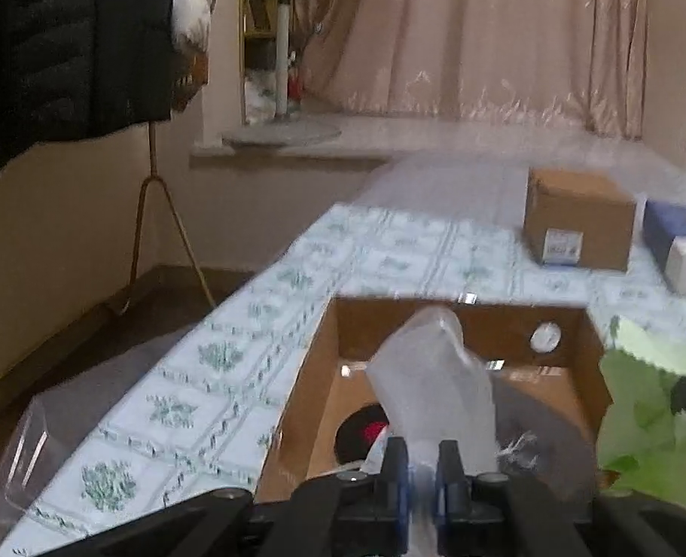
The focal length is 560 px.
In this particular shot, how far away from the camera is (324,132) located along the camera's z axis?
5.883ft

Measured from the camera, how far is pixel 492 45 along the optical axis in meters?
2.08

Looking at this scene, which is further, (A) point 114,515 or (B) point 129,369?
(B) point 129,369

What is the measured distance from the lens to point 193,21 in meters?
0.96

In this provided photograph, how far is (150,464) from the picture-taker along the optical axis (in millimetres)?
368

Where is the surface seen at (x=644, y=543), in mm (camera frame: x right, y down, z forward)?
(42, 38, 65)

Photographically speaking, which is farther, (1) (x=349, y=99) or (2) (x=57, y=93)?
(1) (x=349, y=99)

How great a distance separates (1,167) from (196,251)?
105.1 centimetres

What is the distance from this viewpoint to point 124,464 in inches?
14.41

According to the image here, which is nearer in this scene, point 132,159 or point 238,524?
point 238,524

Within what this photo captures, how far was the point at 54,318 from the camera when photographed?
1.43m

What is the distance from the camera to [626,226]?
664mm

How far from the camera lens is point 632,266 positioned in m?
0.71

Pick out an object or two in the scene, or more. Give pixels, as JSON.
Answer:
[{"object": "open cardboard box", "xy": [320, 381]}, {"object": "clear plastic bag", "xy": [432, 381]}]

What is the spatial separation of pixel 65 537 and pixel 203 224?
5.355ft

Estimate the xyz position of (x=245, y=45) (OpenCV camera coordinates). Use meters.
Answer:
(-0.379, -0.859, 1.942)

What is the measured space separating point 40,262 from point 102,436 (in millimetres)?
1158

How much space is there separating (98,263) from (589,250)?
137.3 cm
